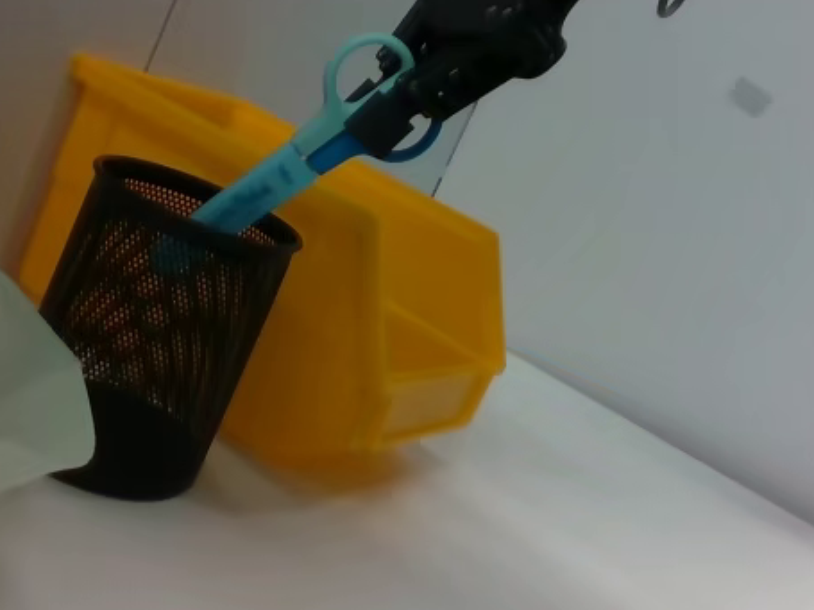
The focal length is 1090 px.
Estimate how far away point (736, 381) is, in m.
0.835
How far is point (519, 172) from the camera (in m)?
0.910
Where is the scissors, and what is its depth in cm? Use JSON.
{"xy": [301, 151], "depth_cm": 39.8}
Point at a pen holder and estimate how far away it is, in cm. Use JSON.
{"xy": [167, 328], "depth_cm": 38.5}
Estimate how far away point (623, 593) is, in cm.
51.3
